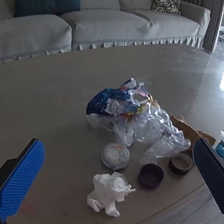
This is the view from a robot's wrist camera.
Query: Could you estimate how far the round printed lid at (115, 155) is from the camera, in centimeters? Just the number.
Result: 31.8
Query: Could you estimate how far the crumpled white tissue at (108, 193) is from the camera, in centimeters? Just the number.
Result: 24.2
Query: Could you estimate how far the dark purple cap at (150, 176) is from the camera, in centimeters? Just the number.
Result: 30.3
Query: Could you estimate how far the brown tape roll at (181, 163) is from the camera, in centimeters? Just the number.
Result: 32.9
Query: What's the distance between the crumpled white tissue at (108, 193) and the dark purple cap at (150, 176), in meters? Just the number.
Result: 0.095
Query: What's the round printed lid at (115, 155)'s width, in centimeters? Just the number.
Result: 5.3
